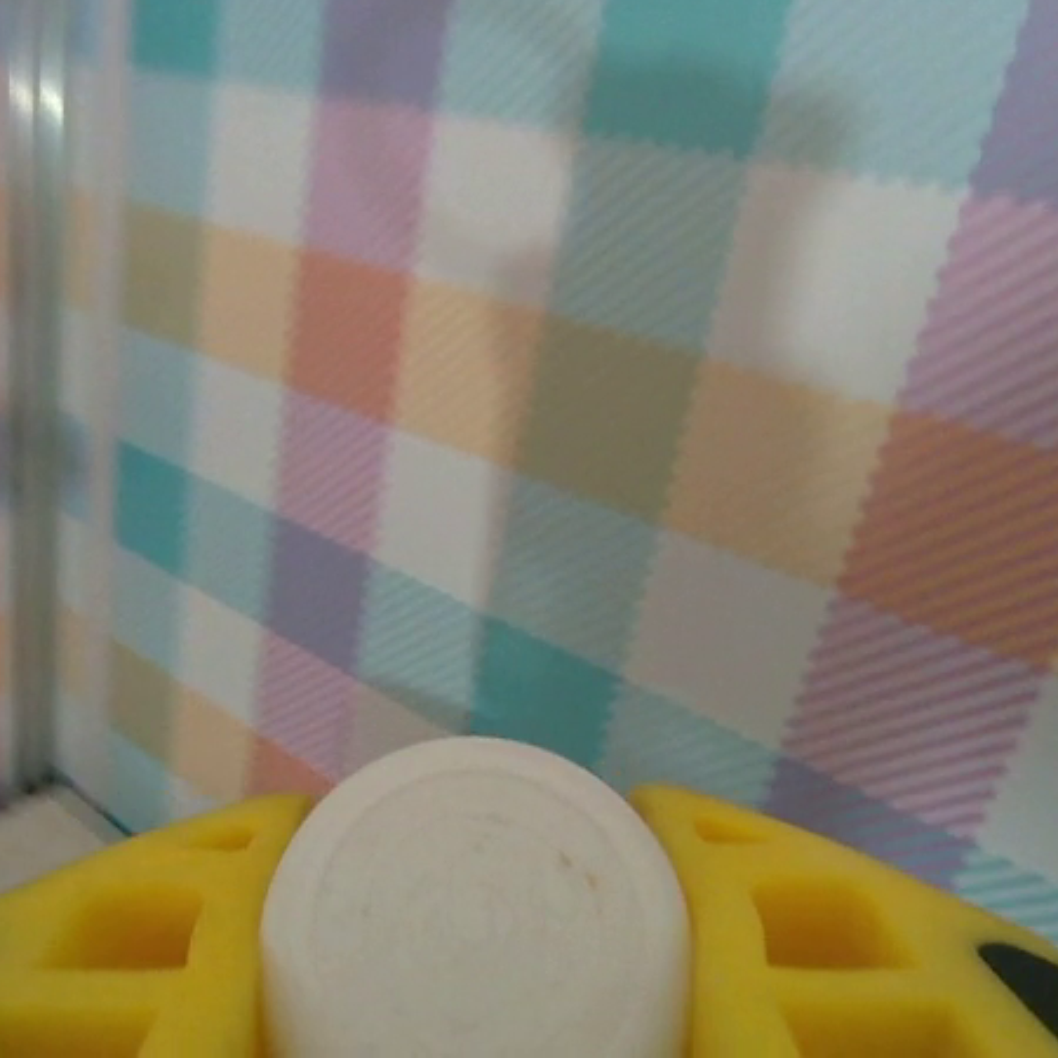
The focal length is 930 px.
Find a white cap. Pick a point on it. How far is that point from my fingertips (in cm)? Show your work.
Where the fingertips would meet: pixel (474, 845), depth ≈ 9.3 cm
White cap: pixel (473, 904), depth ≈ 6.6 cm
Ahead = object depth - fingertip depth = 6.6 - 9.3 = -2.7 cm
Right of the fingertips ≈ 0.0 cm
Down from the fingertips ≈ -0.6 cm
Distance = sqrt(ahead^2 + right^2 + down^2) = sqrt((-2.7)^2 + 0.0^2 + (-0.6)^2) = 2.8 cm
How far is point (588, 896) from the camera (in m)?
0.066
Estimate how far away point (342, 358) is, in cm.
56.1
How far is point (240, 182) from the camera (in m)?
0.582
